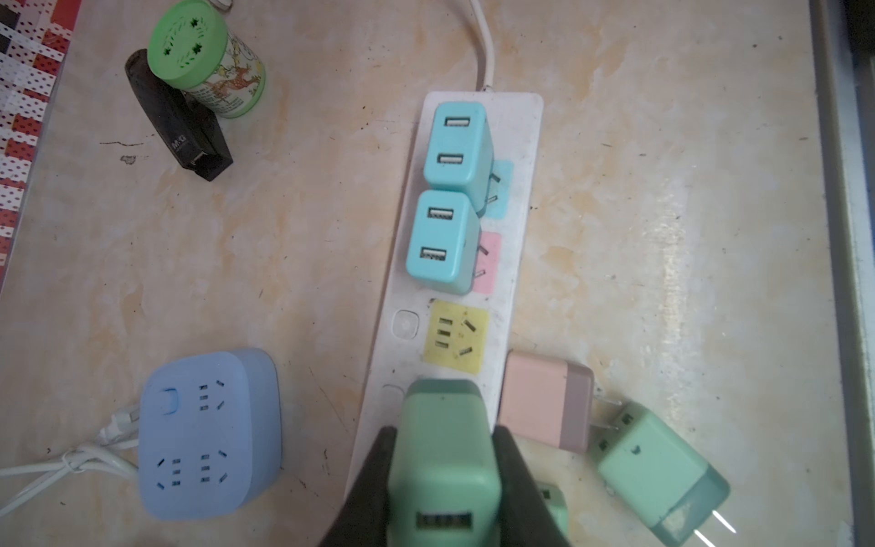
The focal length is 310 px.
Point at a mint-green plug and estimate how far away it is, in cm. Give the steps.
Position in the image: (442, 455)
Edge pixels: (391, 463), (497, 463)
Size in pixels = 497 - 391 = 106 px
Real size ≈ 2.5 cm
Depth = focal length * real size / size in pixels = 310 * 2.5 / 106 = 7.3 cm
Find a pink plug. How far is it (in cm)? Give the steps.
Position in the image: (544, 408)
Edge pixels: (501, 395), (591, 408)
Size in pixels = sqrt((591 - 501)^2 + (408 - 395)^2) = 91 px
Real size ≈ 4.5 cm
Depth = focal length * real size / size in pixels = 310 * 4.5 / 91 = 15.3 cm
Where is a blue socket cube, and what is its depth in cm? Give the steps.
Position in the image: (208, 436)
Edge pixels: (138, 436), (281, 432)
Size in pixels = sqrt((281 - 138)^2 + (436 - 432)^2) = 143 px
Real size ≈ 10.2 cm
Depth = focal length * real size / size in pixels = 310 * 10.2 / 143 = 22.1 cm
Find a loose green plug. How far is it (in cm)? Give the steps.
Position in the image: (653, 460)
Edge pixels: (625, 502), (685, 441)
Size in pixels = sqrt((685 - 625)^2 + (502 - 441)^2) = 86 px
Real size ≈ 4.0 cm
Depth = focal length * real size / size in pixels = 310 * 4.0 / 86 = 14.4 cm
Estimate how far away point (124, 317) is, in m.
0.281
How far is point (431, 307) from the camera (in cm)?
18.2
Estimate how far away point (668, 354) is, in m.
0.176
